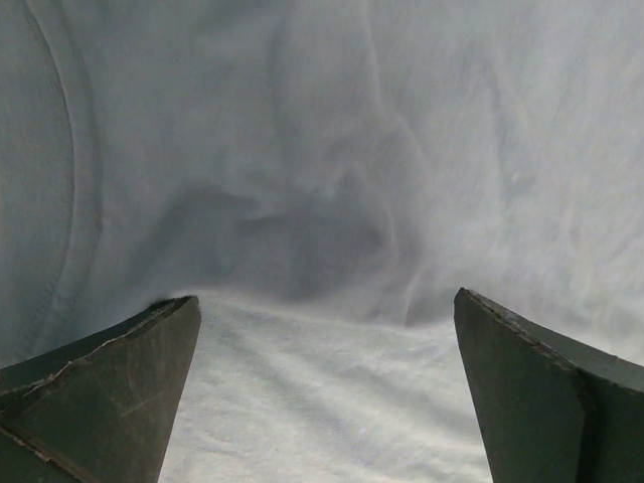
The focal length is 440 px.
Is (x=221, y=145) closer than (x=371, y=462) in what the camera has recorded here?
Yes

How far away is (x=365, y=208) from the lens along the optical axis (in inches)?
6.30

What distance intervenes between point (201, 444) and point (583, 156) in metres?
0.198

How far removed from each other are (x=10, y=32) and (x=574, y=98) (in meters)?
0.182

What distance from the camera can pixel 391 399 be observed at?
0.660 feet

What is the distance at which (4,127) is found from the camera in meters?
0.122

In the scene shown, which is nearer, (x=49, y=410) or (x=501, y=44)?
(x=49, y=410)

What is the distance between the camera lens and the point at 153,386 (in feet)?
0.368

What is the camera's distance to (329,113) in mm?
144

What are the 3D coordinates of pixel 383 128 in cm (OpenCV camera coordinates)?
(2.1, -3.9, 15.0)

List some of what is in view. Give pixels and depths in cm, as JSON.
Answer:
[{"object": "collar", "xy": [61, 201], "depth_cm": 13.4}]

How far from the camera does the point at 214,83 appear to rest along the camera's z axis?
0.132m

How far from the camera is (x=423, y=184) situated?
0.532ft

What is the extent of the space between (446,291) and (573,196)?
66 millimetres

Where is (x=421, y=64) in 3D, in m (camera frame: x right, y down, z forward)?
(0.033, -0.059, 0.145)

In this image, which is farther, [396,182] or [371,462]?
[371,462]

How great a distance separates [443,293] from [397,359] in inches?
1.43

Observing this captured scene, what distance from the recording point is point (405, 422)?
21.0 cm
